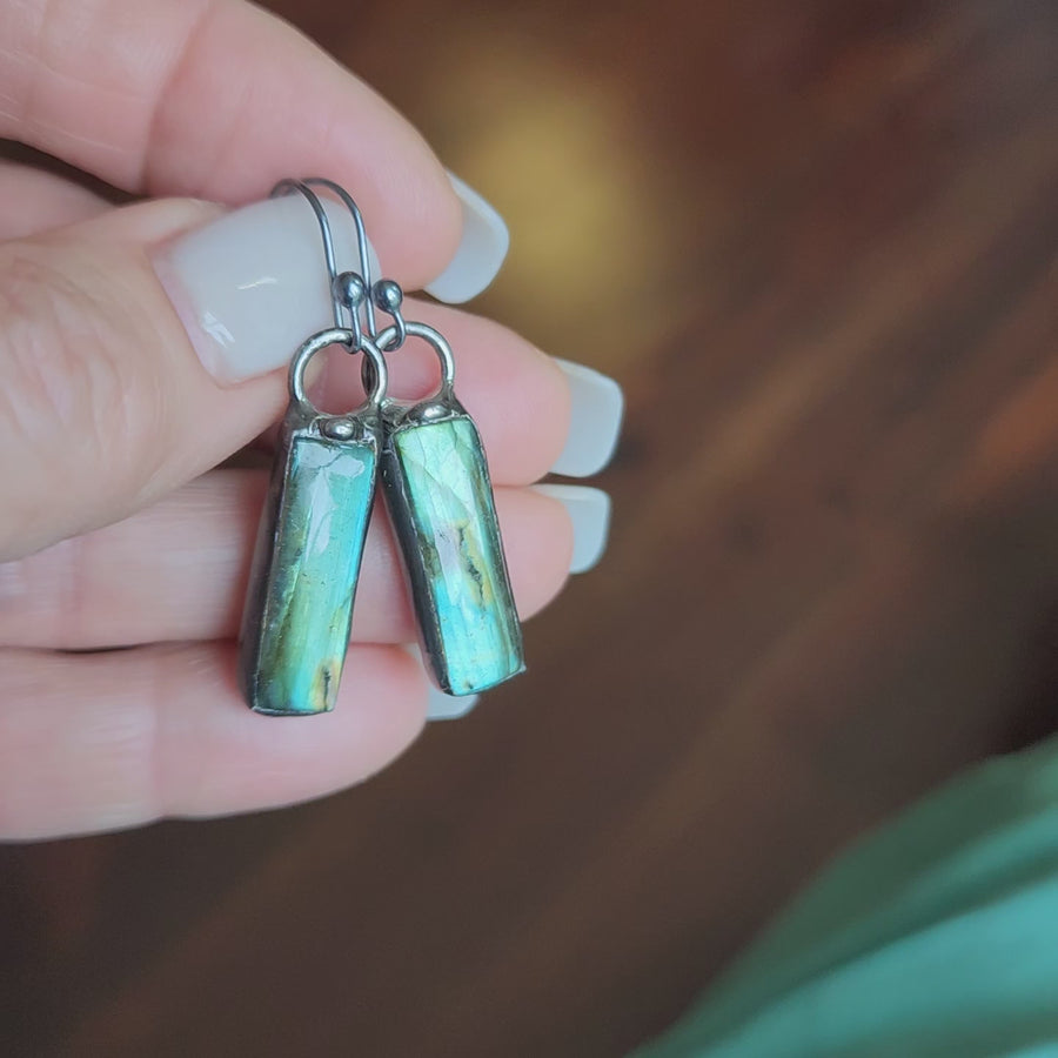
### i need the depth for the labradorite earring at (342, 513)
roughly 5.4 inches

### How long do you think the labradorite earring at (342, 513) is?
roughly 1.6 inches

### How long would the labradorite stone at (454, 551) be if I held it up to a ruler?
roughly 0.9 inches

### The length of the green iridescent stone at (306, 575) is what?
roughly 0.9 inches

